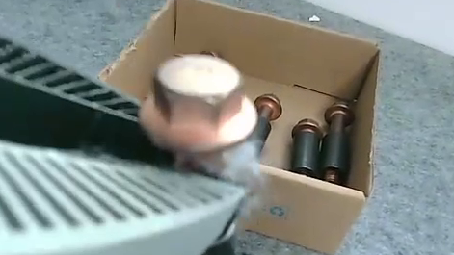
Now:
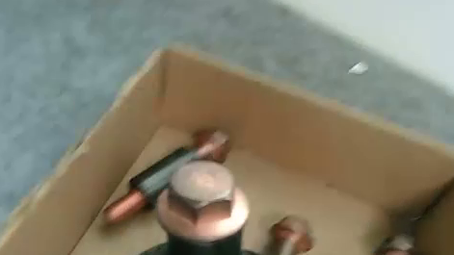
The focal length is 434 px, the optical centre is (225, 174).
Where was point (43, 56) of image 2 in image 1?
[88, 22]
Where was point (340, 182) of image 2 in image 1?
[301, 80]
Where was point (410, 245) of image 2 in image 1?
[346, 106]
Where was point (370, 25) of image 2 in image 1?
out of view
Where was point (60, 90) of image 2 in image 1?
[103, 42]
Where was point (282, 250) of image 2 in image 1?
[262, 113]
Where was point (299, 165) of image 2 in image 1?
[272, 71]
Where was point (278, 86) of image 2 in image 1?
[250, 12]
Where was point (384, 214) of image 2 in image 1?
[333, 99]
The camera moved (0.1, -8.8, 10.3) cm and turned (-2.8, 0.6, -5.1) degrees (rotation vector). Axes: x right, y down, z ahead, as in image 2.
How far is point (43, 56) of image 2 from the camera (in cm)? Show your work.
Match in image 1: (88, 22)
Lens distortion: small
Without the rotation = (88, 22) rotated by (2.8, -0.6, 5.1) degrees = (96, -15)
Disparity in y = -15 - 56 = -71 px
Pixels from centre = -15 - 174 = -189 px
Depth = (focal length * move down - pixels from centre * move ahead) / disparity = (434 * (-8.8) - (-189) * 10.3) / (-71) = (-3819.2 - (-1946.7)) / (-71) = -1872.5 / (-71) = 26.4 cm
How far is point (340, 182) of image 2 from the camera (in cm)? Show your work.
Match in image 1: (301, 80)
Lens distortion: small
Without the rotation = (301, 80) rotated by (2.8, -0.6, 5.1) degrees = (306, 65)
Disparity in y = 65 - 182 = -117 px
Pixels from centre = 65 - 174 = -109 px
Depth = (focal length * move down - pixels from centre * move ahead) / disparity = (434 * (-8.8) - (-109) * 10.3) / (-117) = (-3819.2 - (-1122.7)) / (-117) = -2696.5 / (-117) = 23.0 cm
